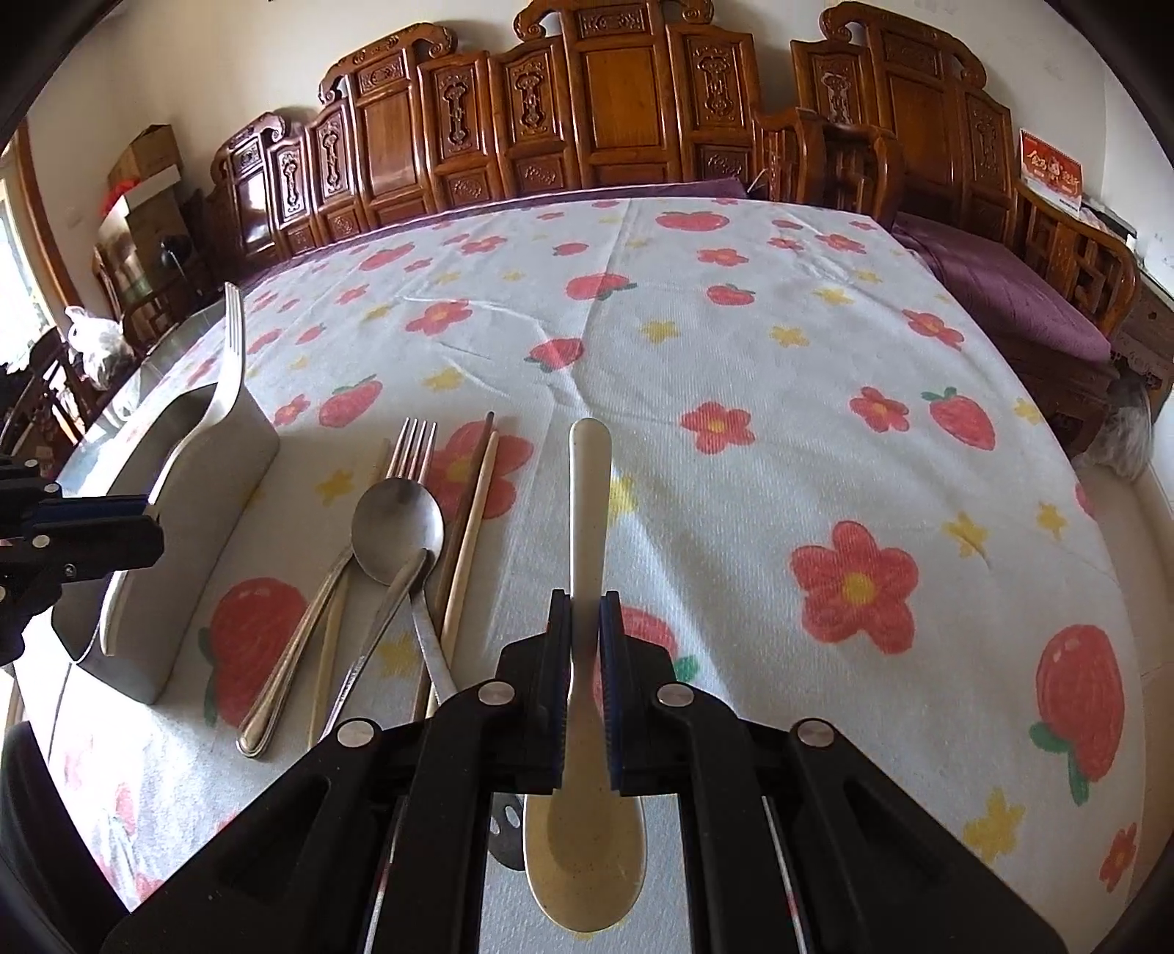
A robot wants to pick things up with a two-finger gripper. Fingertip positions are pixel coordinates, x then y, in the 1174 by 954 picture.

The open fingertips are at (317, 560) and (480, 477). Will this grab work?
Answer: Yes

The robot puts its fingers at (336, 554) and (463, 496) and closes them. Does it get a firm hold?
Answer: Yes

